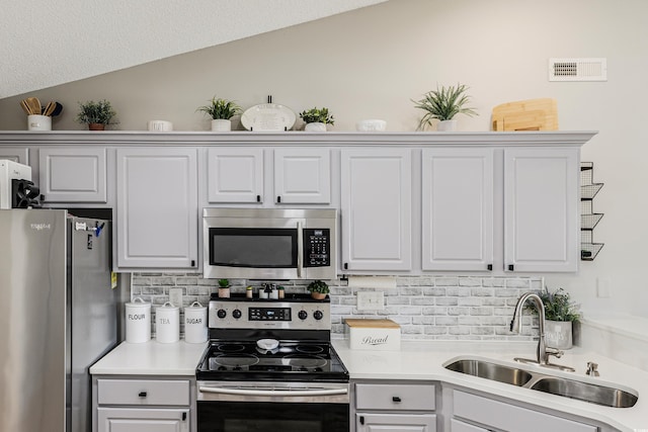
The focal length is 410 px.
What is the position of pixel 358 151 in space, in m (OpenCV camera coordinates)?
(0.21, -0.38, 2.44)

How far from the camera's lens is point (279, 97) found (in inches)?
110

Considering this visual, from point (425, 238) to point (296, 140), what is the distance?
948 mm

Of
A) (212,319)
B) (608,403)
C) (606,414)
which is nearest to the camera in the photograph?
(606,414)

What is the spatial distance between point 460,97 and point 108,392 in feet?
8.93

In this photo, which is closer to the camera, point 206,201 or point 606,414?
point 606,414

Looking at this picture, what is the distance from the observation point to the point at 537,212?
2377mm

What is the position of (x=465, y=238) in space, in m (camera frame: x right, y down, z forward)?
(0.82, 0.13, 2.40)

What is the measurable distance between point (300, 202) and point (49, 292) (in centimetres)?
132

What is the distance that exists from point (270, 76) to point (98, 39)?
3.36ft

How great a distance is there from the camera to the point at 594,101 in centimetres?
269

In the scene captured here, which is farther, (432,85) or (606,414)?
(432,85)

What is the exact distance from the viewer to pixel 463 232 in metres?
2.40

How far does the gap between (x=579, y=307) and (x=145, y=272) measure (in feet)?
9.17

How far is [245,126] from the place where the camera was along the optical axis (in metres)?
2.69

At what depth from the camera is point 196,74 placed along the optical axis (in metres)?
2.79

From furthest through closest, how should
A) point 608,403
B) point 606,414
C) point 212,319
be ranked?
1. point 212,319
2. point 608,403
3. point 606,414

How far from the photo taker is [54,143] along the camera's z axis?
242 centimetres

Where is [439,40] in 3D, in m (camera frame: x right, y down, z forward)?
(0.78, -1.17, 2.78)

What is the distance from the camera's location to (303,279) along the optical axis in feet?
8.41

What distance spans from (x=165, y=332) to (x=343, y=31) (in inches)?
89.4

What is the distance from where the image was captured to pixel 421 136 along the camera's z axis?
2.39 meters

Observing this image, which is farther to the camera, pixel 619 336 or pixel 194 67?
pixel 194 67
